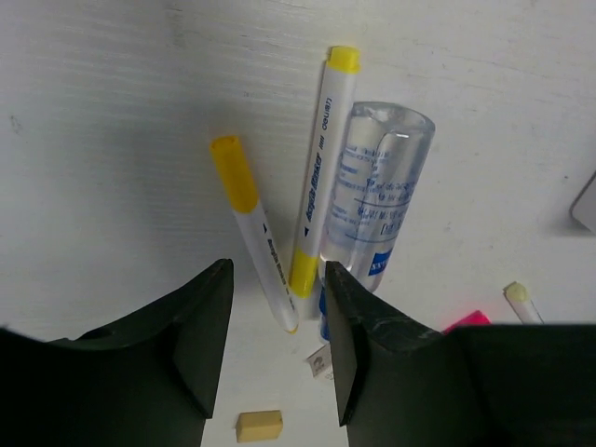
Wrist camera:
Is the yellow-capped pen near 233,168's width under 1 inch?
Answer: yes
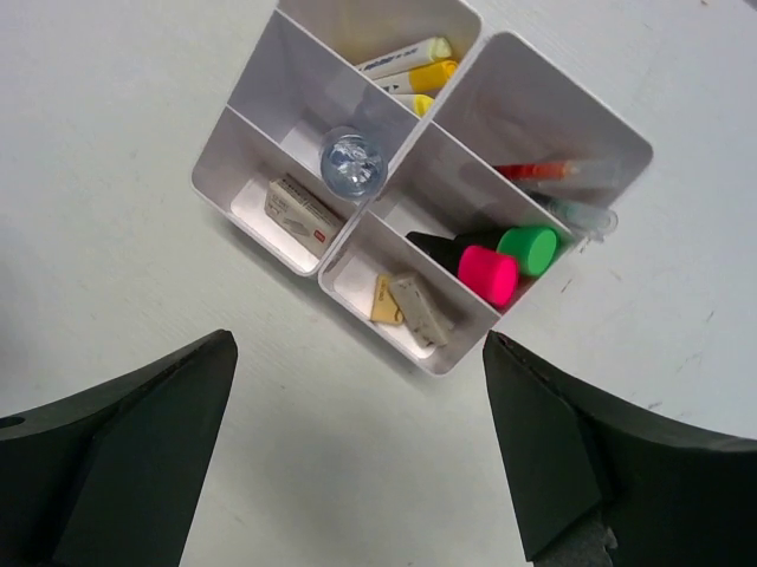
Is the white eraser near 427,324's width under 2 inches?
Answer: yes
